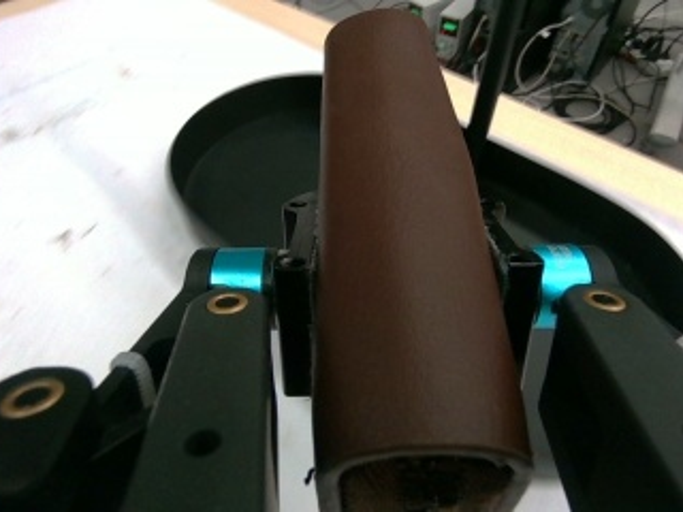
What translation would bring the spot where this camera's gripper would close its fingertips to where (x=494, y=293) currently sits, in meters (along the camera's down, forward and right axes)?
(0.001, -0.026, 0.017)

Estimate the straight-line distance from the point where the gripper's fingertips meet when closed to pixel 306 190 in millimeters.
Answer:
182

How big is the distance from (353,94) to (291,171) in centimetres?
18.5

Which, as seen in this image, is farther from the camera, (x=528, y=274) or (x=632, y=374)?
(x=528, y=274)

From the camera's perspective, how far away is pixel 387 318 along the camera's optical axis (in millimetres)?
75

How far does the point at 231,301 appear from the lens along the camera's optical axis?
7.9 centimetres

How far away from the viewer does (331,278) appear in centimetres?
8.7

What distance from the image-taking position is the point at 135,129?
330 millimetres

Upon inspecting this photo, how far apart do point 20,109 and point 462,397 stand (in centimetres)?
40.1

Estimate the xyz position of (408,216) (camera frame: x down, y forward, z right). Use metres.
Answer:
(-0.007, 0.088, 0.013)

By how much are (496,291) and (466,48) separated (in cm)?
156.6

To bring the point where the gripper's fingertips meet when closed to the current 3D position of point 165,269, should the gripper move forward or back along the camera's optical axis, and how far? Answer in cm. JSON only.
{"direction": "forward", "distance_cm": 13.9}

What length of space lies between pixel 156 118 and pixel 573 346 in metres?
0.335

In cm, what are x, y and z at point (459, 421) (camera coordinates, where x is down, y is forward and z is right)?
(2.4, 6.6, 1.7)

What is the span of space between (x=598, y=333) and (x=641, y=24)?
6.438ft

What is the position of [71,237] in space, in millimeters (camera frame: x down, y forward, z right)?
(-10, 266, -153)

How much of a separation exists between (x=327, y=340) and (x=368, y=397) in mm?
14

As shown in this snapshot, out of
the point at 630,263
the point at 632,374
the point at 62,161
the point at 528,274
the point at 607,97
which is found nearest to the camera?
the point at 632,374

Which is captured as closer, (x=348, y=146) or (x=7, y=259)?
(x=348, y=146)

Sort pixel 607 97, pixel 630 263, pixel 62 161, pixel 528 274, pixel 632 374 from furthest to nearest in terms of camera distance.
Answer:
pixel 607 97, pixel 62 161, pixel 630 263, pixel 528 274, pixel 632 374

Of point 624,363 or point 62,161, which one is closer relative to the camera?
point 624,363

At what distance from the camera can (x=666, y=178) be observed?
0.314 metres

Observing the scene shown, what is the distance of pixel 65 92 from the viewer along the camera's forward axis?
0.360 metres

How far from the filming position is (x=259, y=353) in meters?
0.065

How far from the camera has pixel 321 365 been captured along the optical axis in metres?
0.079

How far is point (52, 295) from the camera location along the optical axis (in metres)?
0.242

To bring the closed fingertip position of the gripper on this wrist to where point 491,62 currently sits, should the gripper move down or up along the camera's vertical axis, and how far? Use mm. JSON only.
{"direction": "up", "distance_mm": 100}
